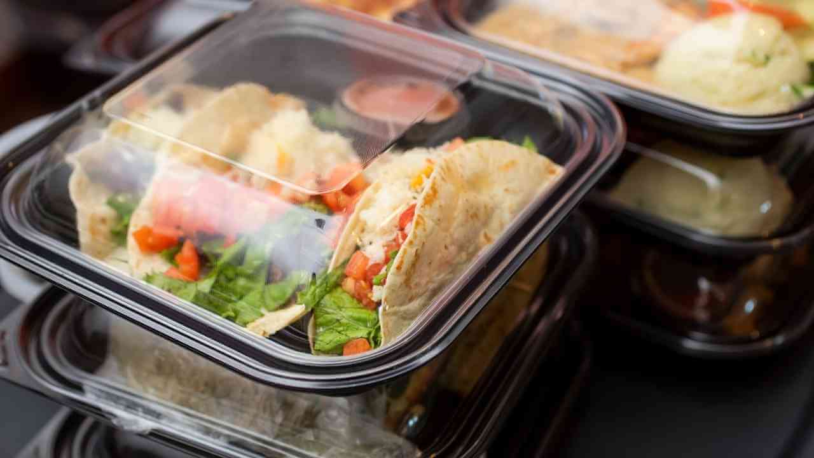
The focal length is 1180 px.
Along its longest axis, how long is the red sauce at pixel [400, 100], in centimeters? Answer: 5.4 centimeters or so.
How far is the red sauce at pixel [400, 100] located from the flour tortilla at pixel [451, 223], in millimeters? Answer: Around 84 millimeters, point to point.
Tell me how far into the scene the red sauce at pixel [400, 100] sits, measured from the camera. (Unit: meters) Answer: Roughly 0.537 meters.
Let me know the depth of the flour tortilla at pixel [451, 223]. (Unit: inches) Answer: Approximately 18.9 inches.
